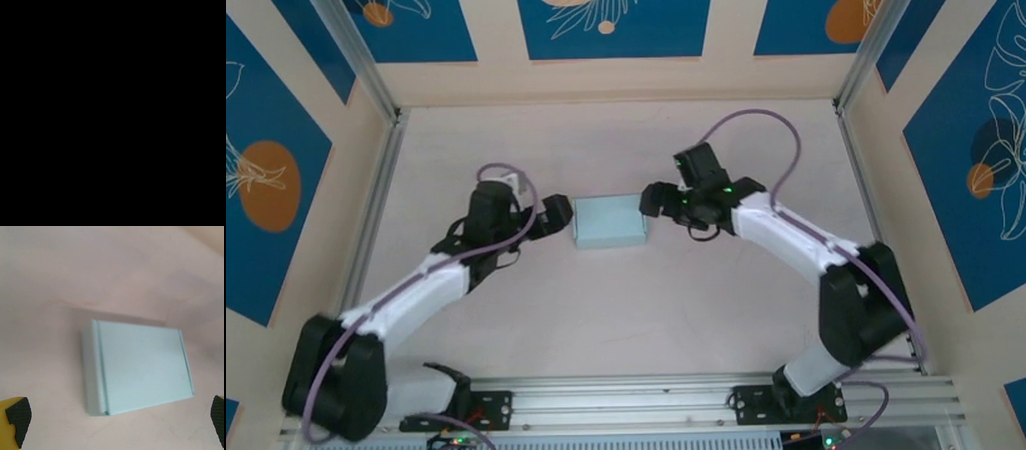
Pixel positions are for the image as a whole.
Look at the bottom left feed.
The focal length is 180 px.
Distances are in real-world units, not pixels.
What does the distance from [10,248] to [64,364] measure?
0.506 ft

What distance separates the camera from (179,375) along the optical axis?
0.251 metres

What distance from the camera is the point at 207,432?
1.021 ft

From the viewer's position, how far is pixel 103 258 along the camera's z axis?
0.299 m

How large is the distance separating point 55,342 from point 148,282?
21.6cm

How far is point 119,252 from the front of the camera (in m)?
0.325

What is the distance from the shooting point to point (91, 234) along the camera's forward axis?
0.301m

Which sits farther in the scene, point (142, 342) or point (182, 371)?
point (182, 371)

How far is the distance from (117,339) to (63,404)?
0.094 m

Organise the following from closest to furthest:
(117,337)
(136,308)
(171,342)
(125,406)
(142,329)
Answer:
(125,406), (117,337), (142,329), (171,342), (136,308)

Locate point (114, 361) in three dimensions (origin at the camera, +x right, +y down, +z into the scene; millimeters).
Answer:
(3, 26, 203)

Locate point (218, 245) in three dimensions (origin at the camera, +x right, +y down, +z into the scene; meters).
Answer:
(0.334, -0.290, 0.557)

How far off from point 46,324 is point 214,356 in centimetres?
35.5

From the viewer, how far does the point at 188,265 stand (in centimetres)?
44.8

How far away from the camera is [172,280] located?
390 mm

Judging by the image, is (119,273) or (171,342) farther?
(119,273)

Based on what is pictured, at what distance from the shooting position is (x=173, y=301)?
1.210ft
